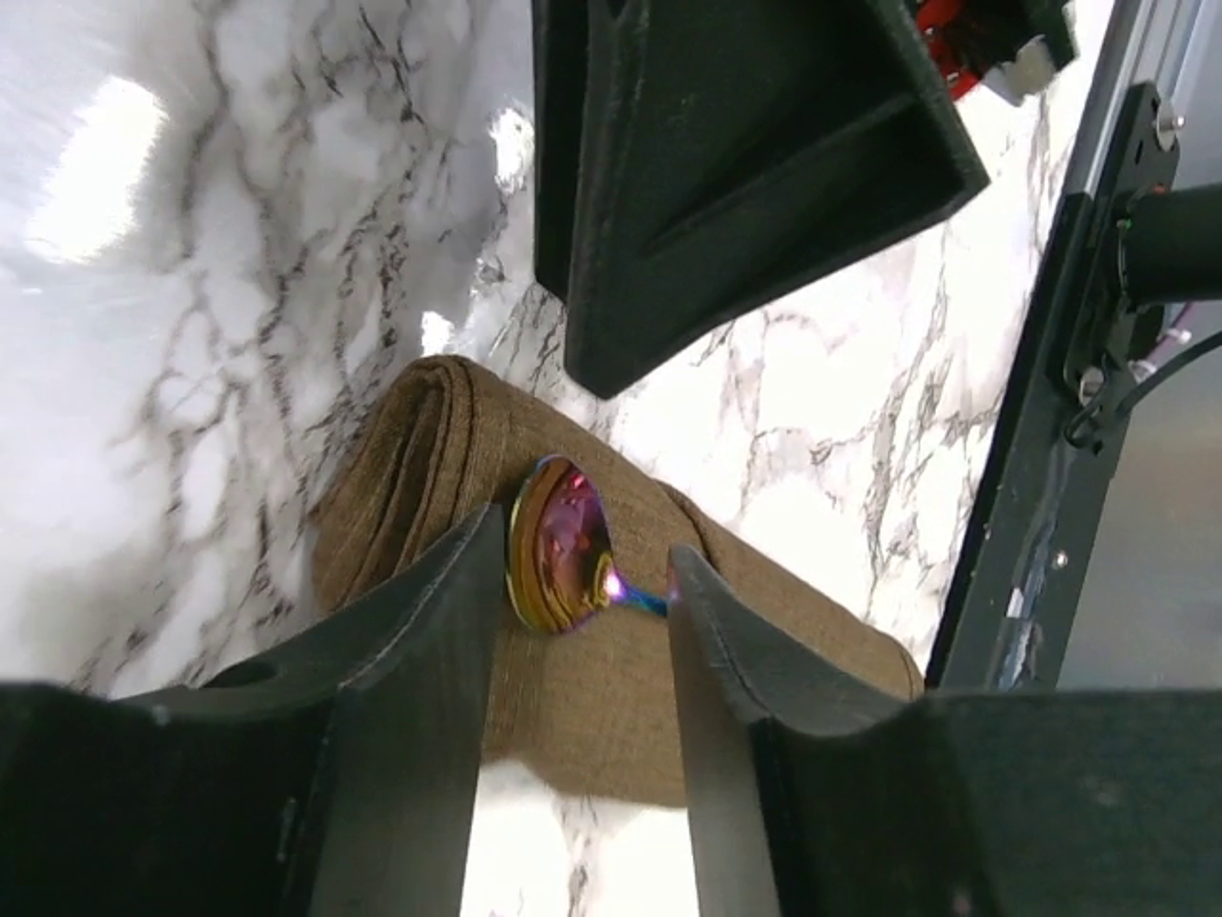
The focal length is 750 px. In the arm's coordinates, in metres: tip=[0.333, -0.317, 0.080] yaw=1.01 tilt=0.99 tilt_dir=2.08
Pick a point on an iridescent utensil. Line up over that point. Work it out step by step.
Iridescent utensil: at (562, 577)
Going straight down, the gripper lands at: (524, 546)
Gap right in the image ≈ 0.011 m
Gap up in the image ≈ -0.008 m
Image right, in the arm's axes = (cos(yaw), sin(yaw)) = (cos(1.01), sin(1.01)) = (0.532, 0.847)
Image up, in the arm's axes = (-sin(yaw), cos(yaw)) = (-0.847, 0.532)
Move = gap right × image right + gap up × image up = 0.011 × (0.532, 0.847) + (-0.008) × (-0.847, 0.532) = (0.013, 0.005) m
Target = tip + move = (0.333, -0.317) + (0.013, 0.005) = (0.346, -0.312) m
Length of the move = √(0.013² + 0.005²) = 0.014 m
Lined up already (within 0.02 m)? 0.014 < 0.02, so yes
